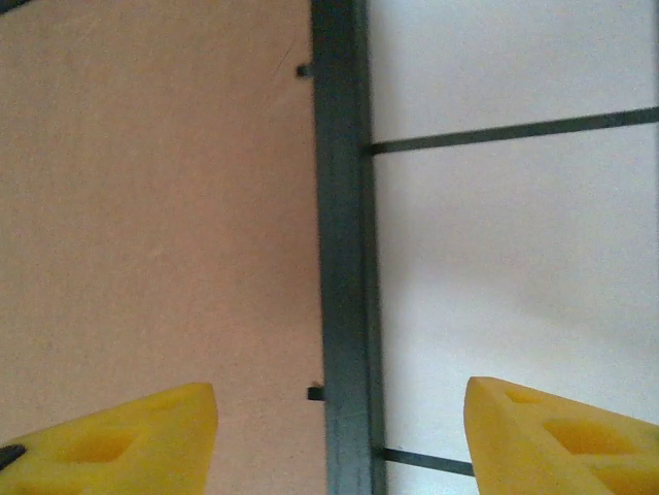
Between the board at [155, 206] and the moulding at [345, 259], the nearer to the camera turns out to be the moulding.
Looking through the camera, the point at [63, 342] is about 7.7 in away.
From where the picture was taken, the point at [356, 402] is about 5.1 in away.
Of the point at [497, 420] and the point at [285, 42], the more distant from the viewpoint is the point at [285, 42].
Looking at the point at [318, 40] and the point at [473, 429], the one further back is the point at [318, 40].
